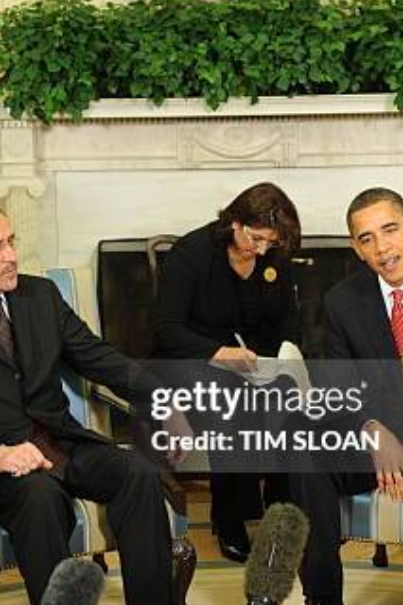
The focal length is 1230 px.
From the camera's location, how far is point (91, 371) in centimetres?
393

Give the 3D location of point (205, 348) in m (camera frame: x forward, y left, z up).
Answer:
(4.29, -0.01, -0.16)

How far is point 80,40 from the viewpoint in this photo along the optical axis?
5436 mm

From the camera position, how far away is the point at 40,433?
377 centimetres

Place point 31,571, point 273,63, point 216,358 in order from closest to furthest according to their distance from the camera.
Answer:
point 31,571 → point 216,358 → point 273,63

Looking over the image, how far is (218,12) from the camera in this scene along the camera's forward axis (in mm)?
5443

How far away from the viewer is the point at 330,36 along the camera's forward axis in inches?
215

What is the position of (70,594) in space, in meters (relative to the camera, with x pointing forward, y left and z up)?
(1.99, 0.21, -0.46)

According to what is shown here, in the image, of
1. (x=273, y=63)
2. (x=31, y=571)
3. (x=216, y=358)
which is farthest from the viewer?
(x=273, y=63)

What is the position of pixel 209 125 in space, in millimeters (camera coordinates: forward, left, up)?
(5825, -36, 840)

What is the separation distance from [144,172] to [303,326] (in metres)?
1.06

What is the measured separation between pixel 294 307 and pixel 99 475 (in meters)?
1.17

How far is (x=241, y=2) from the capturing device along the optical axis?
5508 millimetres

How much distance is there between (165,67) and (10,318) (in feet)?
6.69

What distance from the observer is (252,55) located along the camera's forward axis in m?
5.49

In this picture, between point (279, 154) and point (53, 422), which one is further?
point (279, 154)

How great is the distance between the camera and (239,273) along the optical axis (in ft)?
14.4

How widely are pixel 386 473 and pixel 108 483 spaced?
803mm

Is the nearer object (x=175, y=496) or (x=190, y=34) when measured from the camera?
(x=175, y=496)

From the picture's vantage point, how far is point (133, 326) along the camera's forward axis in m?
5.74

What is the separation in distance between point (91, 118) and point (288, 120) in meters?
0.93

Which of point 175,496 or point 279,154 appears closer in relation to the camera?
point 175,496

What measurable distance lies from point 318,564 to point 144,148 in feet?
9.15
